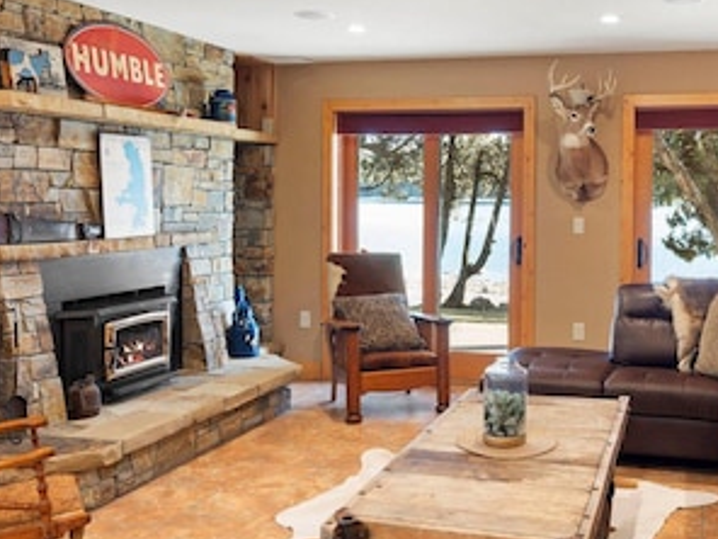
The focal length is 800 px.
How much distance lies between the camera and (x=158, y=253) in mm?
5221

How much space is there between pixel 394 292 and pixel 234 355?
4.05 ft

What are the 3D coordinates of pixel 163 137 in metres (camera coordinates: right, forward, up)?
(-1.18, 5.26, 0.84)

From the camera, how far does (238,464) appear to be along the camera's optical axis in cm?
449

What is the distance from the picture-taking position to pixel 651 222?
546cm

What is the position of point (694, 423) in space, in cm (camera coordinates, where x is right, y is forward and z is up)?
(171, 390, -79)

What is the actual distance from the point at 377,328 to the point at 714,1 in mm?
2920

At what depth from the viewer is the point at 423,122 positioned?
19.5ft

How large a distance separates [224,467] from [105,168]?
1768 mm

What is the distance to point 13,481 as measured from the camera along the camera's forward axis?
382cm

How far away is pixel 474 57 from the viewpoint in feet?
18.7

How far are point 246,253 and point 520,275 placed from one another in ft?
7.17

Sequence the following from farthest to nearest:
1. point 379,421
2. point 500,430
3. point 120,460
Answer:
point 379,421
point 120,460
point 500,430

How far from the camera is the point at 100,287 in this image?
4.75 m

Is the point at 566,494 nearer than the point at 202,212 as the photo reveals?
Yes

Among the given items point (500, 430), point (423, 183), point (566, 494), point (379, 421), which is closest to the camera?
point (566, 494)

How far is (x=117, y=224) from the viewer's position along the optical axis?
4.82 m

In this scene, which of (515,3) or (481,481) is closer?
(481,481)

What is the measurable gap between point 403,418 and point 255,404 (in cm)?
92

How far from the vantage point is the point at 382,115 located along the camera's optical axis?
6.10m

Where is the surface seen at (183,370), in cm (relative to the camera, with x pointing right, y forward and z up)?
(-109, 547, -63)

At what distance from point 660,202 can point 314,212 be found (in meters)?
2.65

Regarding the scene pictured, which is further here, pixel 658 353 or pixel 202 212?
pixel 202 212
